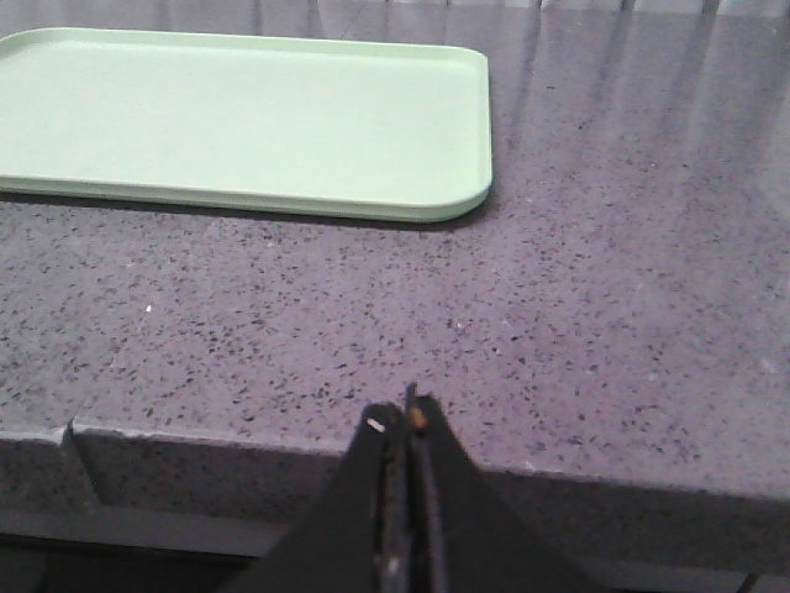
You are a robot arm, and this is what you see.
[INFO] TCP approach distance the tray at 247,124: 27.9 centimeters.
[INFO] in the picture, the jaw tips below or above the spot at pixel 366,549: Above.
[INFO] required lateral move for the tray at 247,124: Left.
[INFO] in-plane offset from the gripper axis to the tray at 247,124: Left by 9.2 centimeters and up by 3.1 centimeters.
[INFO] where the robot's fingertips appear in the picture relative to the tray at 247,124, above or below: Below.
